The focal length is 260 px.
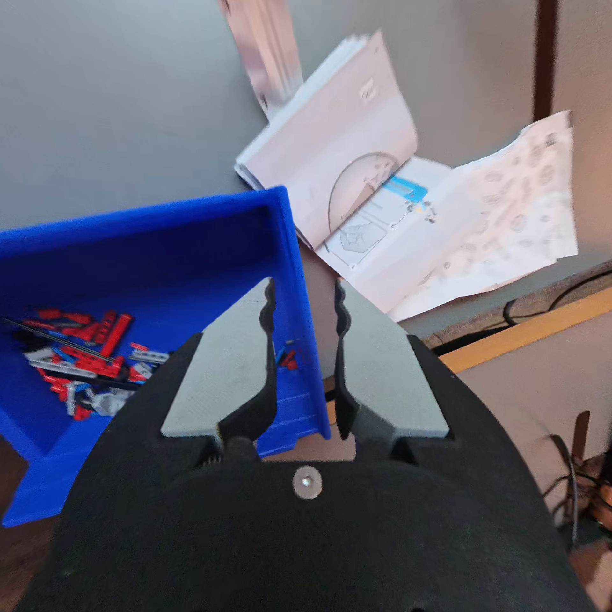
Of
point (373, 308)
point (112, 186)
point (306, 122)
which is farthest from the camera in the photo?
point (112, 186)

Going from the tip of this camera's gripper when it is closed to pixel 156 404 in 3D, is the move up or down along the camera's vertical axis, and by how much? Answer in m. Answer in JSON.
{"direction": "down", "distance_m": 0.040}

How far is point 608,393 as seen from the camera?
33.0 centimetres

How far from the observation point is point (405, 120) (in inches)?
8.20

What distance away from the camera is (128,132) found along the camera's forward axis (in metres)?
0.204

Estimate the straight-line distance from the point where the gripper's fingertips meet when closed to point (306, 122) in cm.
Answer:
12.4

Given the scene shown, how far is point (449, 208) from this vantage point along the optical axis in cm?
23.0

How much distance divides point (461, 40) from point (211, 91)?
0.211 m

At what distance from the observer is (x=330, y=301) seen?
29.2 centimetres

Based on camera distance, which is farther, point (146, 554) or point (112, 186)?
point (112, 186)

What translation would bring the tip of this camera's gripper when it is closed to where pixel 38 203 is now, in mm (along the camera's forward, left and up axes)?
(60, 221, 71)

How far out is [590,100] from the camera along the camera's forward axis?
251mm

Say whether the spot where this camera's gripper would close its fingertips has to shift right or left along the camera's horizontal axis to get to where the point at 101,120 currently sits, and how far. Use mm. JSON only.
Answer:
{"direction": "left", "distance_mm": 157}

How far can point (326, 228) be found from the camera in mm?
231

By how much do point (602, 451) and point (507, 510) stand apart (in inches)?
21.71

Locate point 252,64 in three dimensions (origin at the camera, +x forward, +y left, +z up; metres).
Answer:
(0.180, 0.037, 0.170)

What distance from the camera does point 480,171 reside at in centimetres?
24.9

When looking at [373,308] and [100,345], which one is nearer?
[373,308]

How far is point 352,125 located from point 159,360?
0.944 ft

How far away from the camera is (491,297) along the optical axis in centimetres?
32.6

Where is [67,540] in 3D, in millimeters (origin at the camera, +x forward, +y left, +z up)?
(45, 42, -41)

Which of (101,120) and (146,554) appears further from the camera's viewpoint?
(101,120)

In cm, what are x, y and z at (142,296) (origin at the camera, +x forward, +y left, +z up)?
(25.5, 16.2, 1.0)

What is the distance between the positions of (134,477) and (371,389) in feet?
0.194

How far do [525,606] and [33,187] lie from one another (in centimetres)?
33.5

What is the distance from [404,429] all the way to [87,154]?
11.33 inches

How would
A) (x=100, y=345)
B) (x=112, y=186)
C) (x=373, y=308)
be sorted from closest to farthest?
(x=373, y=308), (x=112, y=186), (x=100, y=345)
